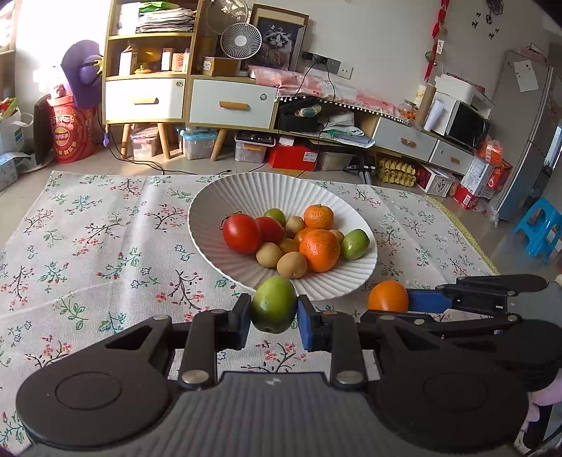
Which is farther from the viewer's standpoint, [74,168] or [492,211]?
[492,211]

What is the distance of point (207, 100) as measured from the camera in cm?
94.9

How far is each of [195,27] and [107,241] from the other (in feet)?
3.145

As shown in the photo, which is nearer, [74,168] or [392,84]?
[74,168]

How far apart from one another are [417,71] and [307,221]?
64.33 inches

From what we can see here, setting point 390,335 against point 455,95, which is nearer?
point 390,335

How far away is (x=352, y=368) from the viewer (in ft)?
0.209

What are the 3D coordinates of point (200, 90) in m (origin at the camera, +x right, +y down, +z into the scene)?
(-0.296, -0.610, 0.913)

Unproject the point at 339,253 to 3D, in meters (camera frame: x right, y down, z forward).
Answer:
(0.065, 0.012, 0.252)

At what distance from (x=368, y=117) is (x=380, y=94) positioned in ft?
0.989

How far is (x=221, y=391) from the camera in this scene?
5.4cm

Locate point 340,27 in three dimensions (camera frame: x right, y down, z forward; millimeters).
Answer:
(361, -1136, 1017)

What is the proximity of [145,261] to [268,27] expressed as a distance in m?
1.277

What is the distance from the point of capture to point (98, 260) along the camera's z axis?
0.230 m

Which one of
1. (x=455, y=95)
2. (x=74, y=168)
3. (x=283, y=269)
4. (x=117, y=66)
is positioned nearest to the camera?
(x=283, y=269)

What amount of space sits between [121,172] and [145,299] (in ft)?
3.232

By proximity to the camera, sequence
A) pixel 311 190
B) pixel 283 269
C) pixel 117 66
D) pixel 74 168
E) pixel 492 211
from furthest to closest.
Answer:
pixel 492 211, pixel 74 168, pixel 117 66, pixel 311 190, pixel 283 269

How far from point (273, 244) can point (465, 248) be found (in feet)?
1.305

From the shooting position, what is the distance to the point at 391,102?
1.327m

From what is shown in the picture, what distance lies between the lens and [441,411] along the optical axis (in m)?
0.040

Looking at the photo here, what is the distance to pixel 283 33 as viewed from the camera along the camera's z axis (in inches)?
38.98

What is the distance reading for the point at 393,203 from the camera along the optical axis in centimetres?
46.1

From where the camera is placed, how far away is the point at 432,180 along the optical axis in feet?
4.660
